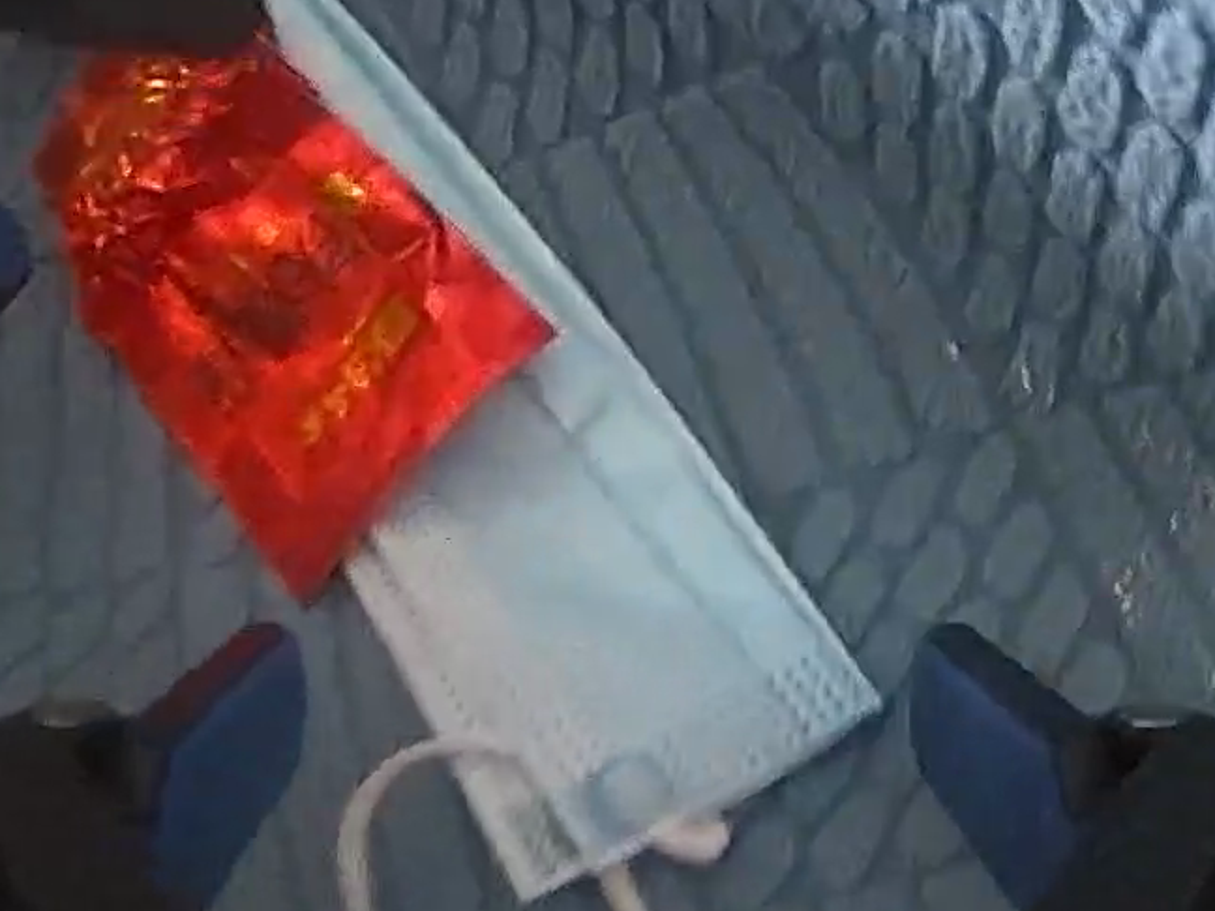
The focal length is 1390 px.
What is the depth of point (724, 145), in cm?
20.7
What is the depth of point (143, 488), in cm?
20.7
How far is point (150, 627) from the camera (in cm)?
19.3
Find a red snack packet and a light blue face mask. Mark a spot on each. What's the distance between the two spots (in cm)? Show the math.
Red snack packet: at (280, 297), depth ≈ 19.7 cm
Light blue face mask: at (612, 651), depth ≈ 18.0 cm
Gap across the image ≈ 6.7 cm
Depth gap = 19.7 − 18.0 = 1.7 cm
Distance = √(gap across the image² + depth gap²) = √(6.7² + 1.7²) = 6.9 cm
